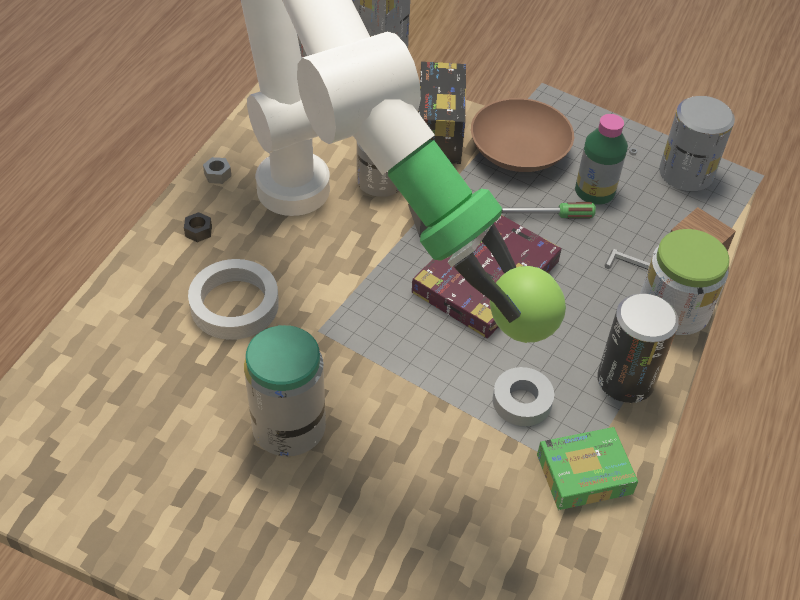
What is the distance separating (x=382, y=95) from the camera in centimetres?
84.7

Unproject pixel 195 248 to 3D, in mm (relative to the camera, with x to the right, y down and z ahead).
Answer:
(-257, -65, 1311)

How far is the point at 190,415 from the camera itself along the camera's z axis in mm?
1153

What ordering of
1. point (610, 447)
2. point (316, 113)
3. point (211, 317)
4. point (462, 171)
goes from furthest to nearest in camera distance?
point (462, 171) → point (211, 317) → point (610, 447) → point (316, 113)

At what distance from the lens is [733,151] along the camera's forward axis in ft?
9.29

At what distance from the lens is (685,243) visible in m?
1.20

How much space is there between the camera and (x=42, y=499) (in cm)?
108.1

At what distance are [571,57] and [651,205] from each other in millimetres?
1793

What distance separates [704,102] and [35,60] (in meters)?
2.21

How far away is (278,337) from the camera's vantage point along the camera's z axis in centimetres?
105.4

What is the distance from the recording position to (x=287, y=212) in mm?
1344

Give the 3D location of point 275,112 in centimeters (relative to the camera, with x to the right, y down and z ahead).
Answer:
(-14.7, -22.2, 123.7)

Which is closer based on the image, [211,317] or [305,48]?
[305,48]

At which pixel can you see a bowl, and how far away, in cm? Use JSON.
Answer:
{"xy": [522, 134], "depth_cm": 146.3}

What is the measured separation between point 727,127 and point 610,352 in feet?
1.25

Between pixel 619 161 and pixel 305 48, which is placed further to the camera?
pixel 619 161

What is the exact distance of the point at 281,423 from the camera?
1.07 metres

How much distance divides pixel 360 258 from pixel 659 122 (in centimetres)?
182.0
